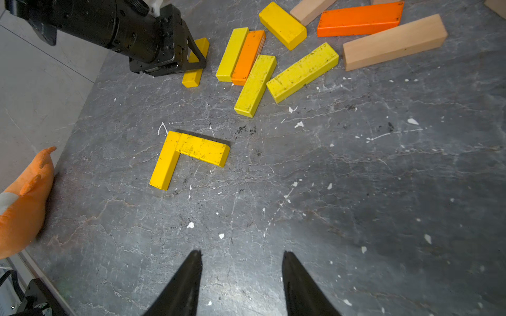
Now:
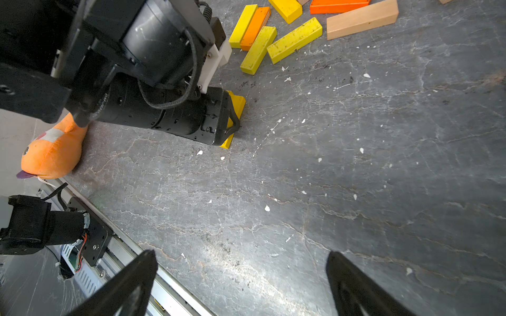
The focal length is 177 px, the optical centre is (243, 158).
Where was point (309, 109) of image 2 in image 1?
[336, 169]
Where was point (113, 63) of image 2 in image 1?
moved
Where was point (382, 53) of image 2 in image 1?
[429, 89]
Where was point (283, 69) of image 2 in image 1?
[291, 110]
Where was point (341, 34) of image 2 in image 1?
[366, 63]
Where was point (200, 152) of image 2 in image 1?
[191, 225]
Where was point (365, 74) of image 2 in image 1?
[410, 120]
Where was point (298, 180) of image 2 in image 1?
[334, 280]
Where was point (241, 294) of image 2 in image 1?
out of view
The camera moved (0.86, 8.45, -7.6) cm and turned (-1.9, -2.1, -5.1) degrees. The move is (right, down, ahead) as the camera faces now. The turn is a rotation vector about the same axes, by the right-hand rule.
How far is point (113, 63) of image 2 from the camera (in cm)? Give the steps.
Same point in image 1: it moved, so can't triangulate
Estimated depth ≈ 11.5 cm
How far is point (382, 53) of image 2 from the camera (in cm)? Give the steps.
Same point in image 1: (429, 89)
Lens distortion: small, but non-square pixels can throw off triangulation
Estimated depth ≈ 25.1 cm
